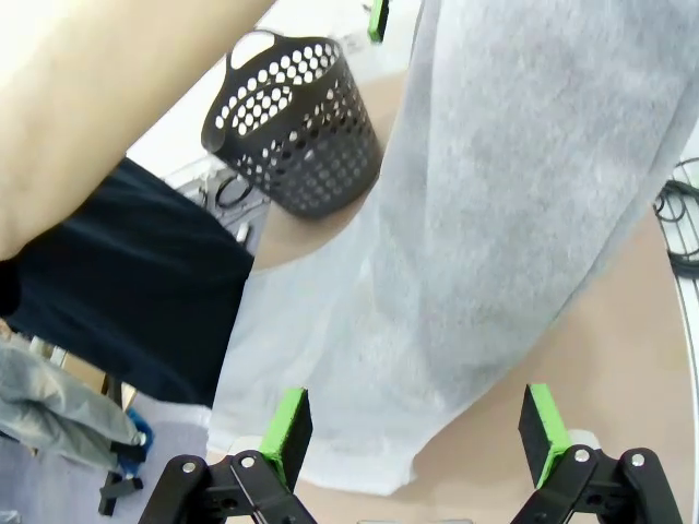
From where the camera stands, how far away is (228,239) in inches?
24.59

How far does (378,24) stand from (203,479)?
0.288 metres

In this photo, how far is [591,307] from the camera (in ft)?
1.183

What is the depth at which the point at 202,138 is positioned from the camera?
0.522 meters

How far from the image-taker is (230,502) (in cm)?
8.5

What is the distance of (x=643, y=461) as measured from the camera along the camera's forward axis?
0.071 meters

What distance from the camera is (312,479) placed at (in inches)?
15.60

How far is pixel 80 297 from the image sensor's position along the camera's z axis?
1.352ft

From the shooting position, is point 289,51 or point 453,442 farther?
point 289,51

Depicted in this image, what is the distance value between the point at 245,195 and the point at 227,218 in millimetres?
155

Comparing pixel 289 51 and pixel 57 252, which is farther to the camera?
pixel 289 51

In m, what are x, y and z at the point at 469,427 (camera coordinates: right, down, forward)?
(0.122, 0.162, 0.363)

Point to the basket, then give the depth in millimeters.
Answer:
(296, 124), 444 millimeters

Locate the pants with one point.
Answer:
(524, 218)

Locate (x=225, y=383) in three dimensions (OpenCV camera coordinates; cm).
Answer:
(-17.5, 16.6, 52.7)

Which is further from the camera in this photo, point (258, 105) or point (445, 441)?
point (258, 105)

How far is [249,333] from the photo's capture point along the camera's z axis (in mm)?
552

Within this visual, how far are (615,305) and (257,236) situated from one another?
1707mm

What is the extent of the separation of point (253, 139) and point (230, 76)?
229 millimetres
